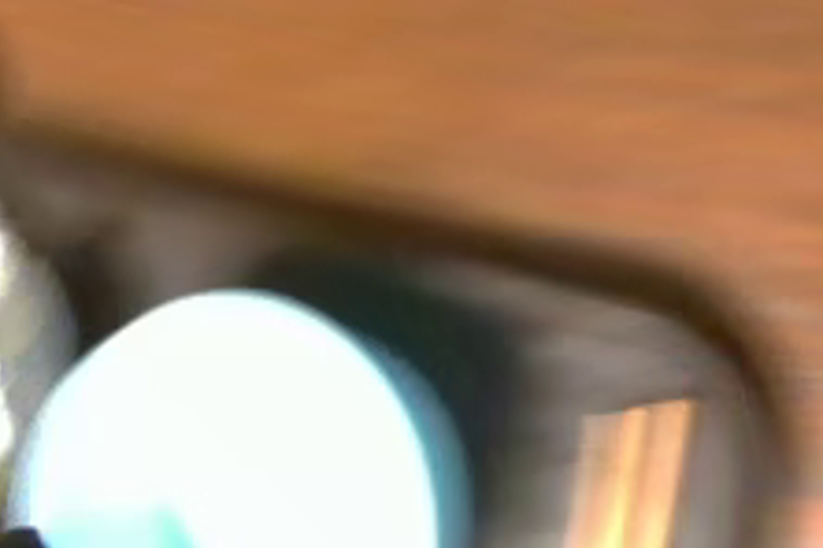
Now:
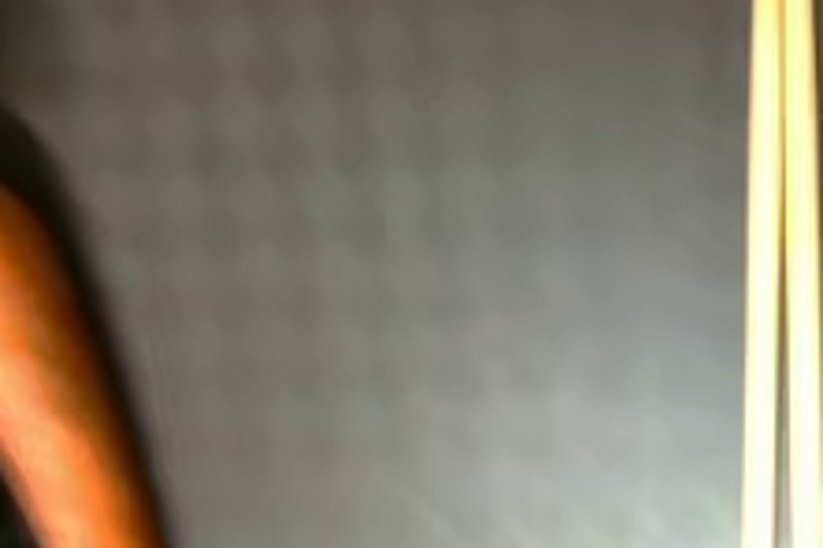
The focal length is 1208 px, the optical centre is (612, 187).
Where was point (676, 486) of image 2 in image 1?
out of view
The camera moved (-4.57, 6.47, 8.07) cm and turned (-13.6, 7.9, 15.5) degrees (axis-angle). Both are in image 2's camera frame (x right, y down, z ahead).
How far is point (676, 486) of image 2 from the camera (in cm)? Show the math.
Same point in image 1: out of view, so can't triangulate
Depth ≈ 27.2 cm
